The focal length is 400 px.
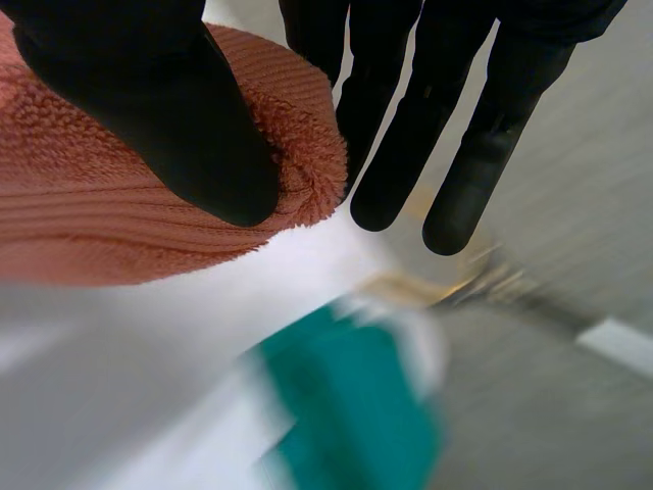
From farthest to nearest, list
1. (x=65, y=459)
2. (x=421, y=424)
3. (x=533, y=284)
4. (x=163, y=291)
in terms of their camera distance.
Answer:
(x=533, y=284) > (x=421, y=424) > (x=163, y=291) > (x=65, y=459)

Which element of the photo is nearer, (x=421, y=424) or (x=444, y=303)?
(x=421, y=424)

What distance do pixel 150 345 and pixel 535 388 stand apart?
2.006 ft

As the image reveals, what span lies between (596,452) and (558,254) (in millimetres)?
333

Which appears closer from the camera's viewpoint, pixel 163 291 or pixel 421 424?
pixel 163 291

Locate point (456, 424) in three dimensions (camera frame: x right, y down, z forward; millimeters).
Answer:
(241, 329, 721)

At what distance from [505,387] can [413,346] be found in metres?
0.19

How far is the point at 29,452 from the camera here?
207 millimetres

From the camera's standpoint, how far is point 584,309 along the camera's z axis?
1.923 ft

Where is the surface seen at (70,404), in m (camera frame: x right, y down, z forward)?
(-0.147, 0.095, 0.232)

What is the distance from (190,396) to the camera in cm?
29.0

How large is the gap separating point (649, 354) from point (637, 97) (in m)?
0.35

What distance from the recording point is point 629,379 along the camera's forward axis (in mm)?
586

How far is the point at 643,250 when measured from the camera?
53.7 cm

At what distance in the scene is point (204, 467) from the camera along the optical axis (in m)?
0.27

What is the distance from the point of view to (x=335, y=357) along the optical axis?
0.34m

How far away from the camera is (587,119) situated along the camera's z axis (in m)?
0.53
